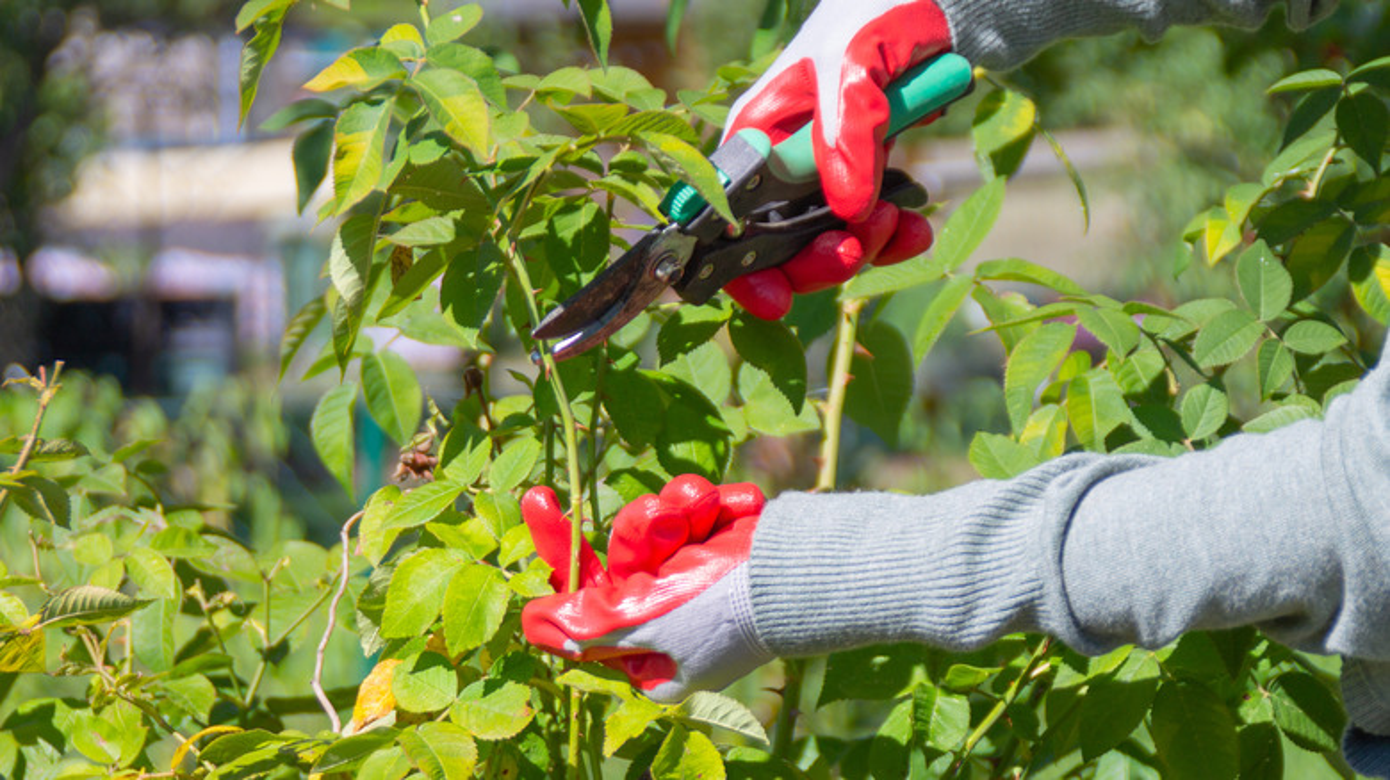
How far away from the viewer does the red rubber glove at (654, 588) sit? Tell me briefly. Maybe 28.1 inches.
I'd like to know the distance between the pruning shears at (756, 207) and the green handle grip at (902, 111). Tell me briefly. Approximately 3.3 inches.
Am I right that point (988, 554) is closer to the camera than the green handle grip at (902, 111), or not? Yes.
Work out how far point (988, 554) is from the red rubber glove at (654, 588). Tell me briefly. 5.0 inches
